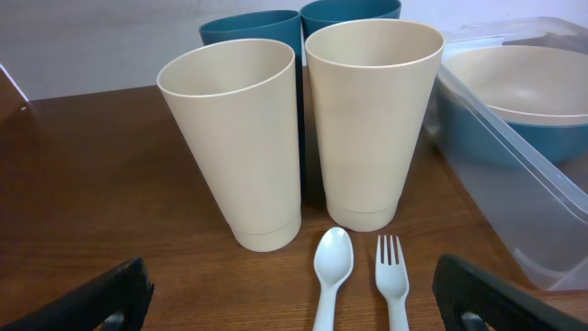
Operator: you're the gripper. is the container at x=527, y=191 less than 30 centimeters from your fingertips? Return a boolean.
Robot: True
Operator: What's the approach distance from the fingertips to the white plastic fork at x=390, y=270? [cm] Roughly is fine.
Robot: 11 centimeters more.
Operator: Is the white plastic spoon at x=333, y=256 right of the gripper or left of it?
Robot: I'd say right.
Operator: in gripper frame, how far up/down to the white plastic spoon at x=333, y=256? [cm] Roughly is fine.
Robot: In gripper coordinates, the vertical correction needed to align with the white plastic spoon at x=333, y=256 is 11 centimeters down.
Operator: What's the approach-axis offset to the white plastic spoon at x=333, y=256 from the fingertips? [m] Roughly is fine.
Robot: It's 0.13 meters.
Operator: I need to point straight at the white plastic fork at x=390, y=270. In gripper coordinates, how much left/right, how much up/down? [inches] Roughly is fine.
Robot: The in-plane displacement from the gripper axis to the white plastic fork at x=390, y=270 amounts to 3 inches to the right and 4 inches down.
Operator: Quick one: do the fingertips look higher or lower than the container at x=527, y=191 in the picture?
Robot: The fingertips are lower in the picture.
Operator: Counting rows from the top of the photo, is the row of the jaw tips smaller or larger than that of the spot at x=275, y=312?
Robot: The row number is smaller for the jaw tips.
